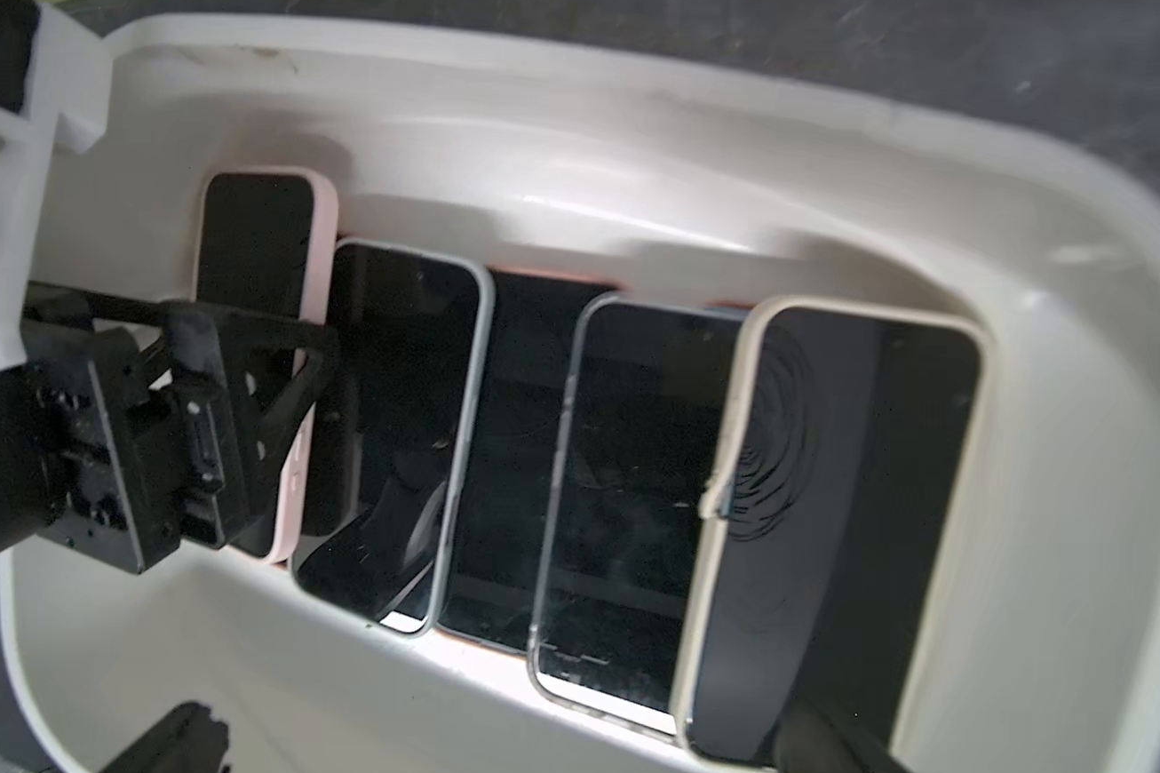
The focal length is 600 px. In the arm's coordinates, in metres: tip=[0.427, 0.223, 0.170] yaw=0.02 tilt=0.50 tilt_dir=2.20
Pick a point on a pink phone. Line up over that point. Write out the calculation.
Pink phone: at (268, 210)
Spot straight below the gripper: (612, 517)
Gap right in the picture ≈ -0.141 m
Gap up in the picture ≈ 0.110 m
Picture right, in the arm's axes = (cos(yaw), sin(yaw)) = (cos(0.02), sin(0.02)) = (1.000, 0.020)
Picture up, in the arm's axes = (-sin(yaw), cos(yaw)) = (-0.020, 1.000)
Move = gap right * picture right + gap up * picture up = -0.141 * (1.000, 0.020) + 0.110 * (-0.020, 1.000) = (-0.143, 0.107) m
Target = tip + move = (0.427, 0.223) + (-0.143, 0.107) = (0.284, 0.330) m
Distance to move = sqrt((-0.143)^2 + 0.107^2) = 0.179 m
Lined up already (within 0.02 m)? 0.179 >= 0.02, so no
